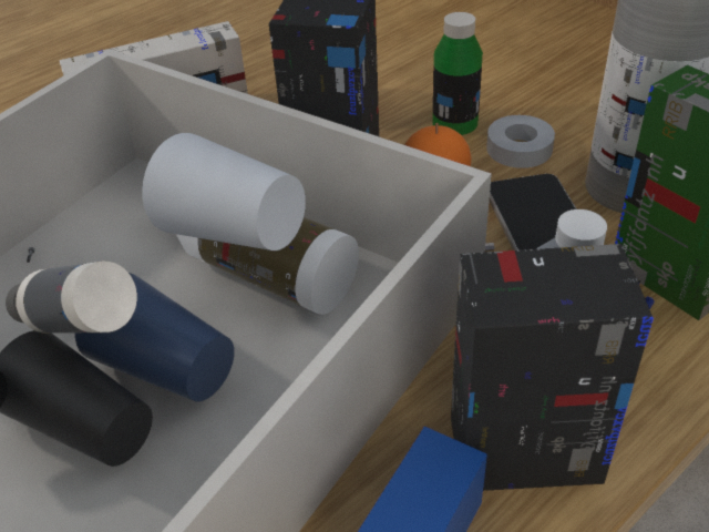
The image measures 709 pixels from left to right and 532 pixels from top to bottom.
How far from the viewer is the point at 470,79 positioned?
0.81 meters

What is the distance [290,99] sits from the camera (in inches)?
27.92

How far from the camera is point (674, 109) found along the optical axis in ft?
1.88

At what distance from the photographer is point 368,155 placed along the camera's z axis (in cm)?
64.9

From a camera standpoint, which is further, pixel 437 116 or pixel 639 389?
pixel 437 116

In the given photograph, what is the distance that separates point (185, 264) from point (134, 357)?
15.7 centimetres

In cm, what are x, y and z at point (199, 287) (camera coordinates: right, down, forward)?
(-13.2, 1.8, 69.6)

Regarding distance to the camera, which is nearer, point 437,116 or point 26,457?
point 26,457

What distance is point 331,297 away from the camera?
0.66 metres

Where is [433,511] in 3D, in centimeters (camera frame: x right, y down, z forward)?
(4.6, 14.2, 47.2)

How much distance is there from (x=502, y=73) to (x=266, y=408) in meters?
0.52

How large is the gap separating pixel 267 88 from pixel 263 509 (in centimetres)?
58.3

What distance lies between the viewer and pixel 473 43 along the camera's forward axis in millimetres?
793

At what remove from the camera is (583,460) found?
524 millimetres

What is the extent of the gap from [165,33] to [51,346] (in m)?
0.60

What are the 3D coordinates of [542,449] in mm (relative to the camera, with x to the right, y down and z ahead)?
(118, 115, 514)

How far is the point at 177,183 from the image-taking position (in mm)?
592

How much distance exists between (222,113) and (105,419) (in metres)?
0.31

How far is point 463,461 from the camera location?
49.6cm

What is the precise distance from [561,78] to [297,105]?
0.36 m
